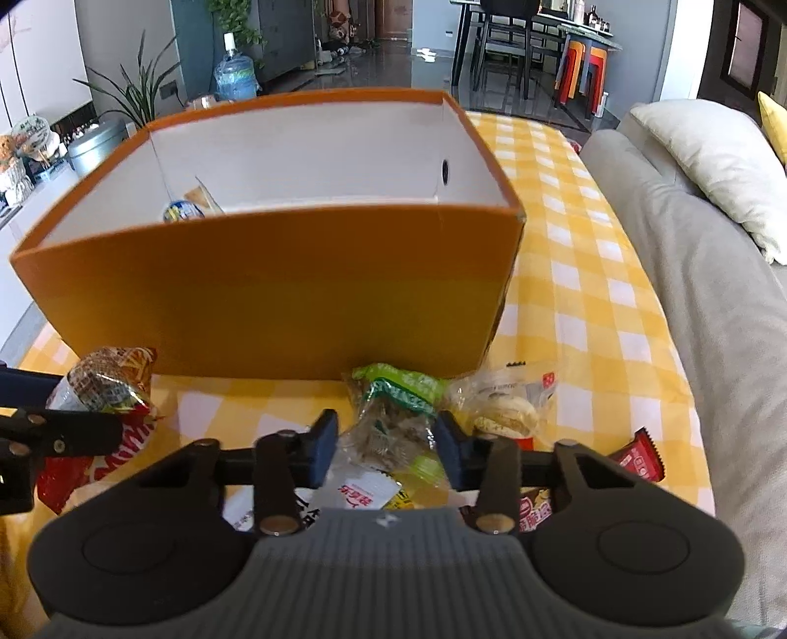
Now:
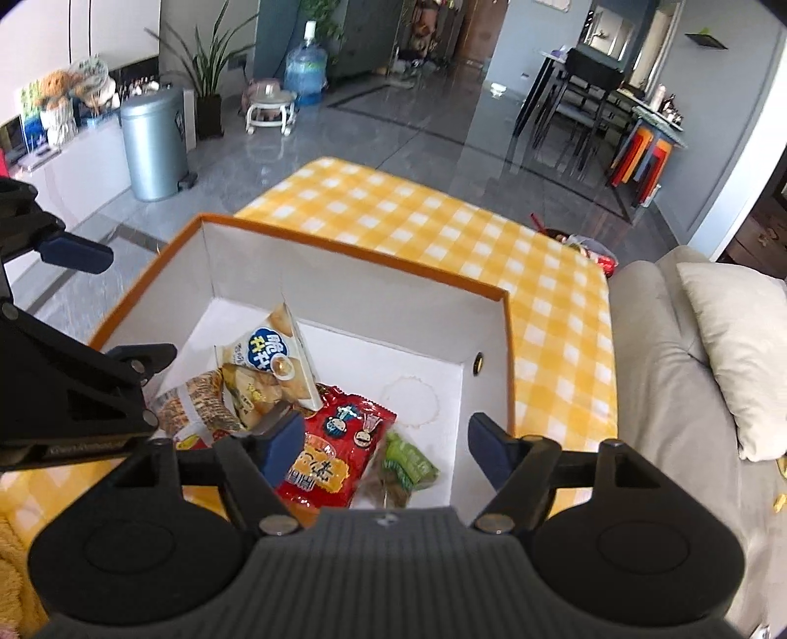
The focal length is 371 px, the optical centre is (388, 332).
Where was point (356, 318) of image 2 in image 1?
[313, 174]
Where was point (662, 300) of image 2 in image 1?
[631, 151]
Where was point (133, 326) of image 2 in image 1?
[90, 213]
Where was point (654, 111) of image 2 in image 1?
[580, 24]
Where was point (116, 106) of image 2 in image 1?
[64, 153]
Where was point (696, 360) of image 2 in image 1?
[684, 191]
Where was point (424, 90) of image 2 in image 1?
[357, 73]
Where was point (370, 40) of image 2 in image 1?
[290, 38]
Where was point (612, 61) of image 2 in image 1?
out of view
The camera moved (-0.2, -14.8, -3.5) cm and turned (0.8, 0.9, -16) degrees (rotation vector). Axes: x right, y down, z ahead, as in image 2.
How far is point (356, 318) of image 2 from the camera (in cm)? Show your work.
In image 1: (313, 174)
Lens distortion: too large to triangulate
Estimated depth ≈ 36.4 cm
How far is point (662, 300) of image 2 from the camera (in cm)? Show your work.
In image 1: (631, 151)
Lens distortion: too large to triangulate
Estimated depth ≈ 63.3 cm
